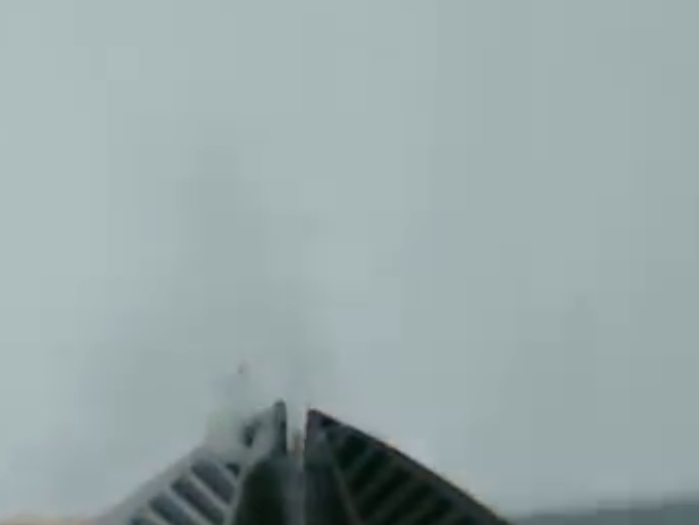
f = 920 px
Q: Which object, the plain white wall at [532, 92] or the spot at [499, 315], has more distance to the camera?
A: the spot at [499, 315]
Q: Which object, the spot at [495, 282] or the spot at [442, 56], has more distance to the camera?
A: the spot at [495, 282]
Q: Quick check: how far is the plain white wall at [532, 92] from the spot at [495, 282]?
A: approx. 8.9 cm
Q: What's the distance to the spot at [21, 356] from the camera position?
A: approx. 35.4 cm
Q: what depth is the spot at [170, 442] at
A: approx. 40.0 cm
